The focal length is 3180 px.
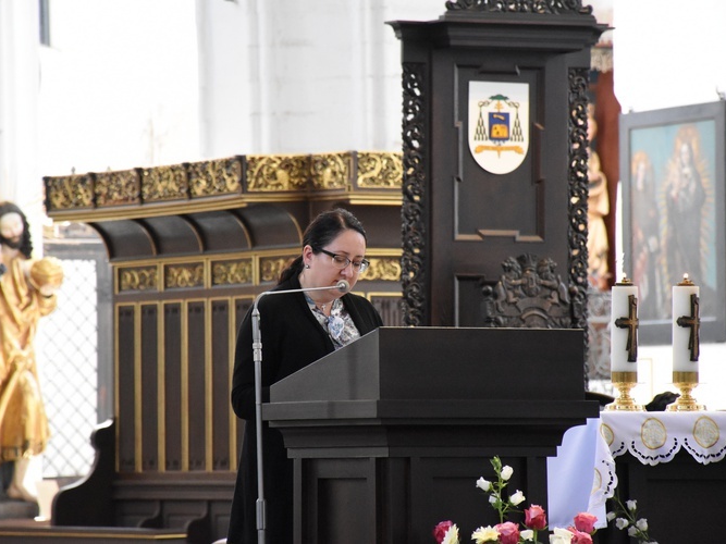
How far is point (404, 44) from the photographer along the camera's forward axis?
12.6 metres

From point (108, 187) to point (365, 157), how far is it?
94.5 inches

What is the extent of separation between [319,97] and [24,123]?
4.42m

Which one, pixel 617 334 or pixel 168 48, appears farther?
pixel 168 48

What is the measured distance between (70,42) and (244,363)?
21.8 m

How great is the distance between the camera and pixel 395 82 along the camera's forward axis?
66.9 ft

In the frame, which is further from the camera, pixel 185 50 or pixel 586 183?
pixel 185 50

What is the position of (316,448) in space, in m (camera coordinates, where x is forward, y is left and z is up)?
(7.98, 0.12, -0.44)

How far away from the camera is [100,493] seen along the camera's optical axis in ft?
65.5

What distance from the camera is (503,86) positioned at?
1275cm

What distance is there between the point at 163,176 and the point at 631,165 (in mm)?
5167

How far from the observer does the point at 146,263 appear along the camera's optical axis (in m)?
20.1

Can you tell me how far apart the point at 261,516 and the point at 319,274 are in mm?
934

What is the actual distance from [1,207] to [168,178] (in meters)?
3.79

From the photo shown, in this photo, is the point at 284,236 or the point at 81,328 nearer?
the point at 284,236

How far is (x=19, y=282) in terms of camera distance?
22.4 meters

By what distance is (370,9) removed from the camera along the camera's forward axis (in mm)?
20376

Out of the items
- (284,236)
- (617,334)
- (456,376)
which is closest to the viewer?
(456,376)

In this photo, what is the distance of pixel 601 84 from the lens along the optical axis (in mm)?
32107

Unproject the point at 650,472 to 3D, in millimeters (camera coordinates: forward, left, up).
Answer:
(11685, -1055, -738)

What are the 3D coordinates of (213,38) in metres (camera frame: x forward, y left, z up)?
(21.43, 1.01, 1.57)

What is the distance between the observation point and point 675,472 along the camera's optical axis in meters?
11.7

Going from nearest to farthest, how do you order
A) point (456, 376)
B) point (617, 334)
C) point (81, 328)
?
point (456, 376)
point (617, 334)
point (81, 328)
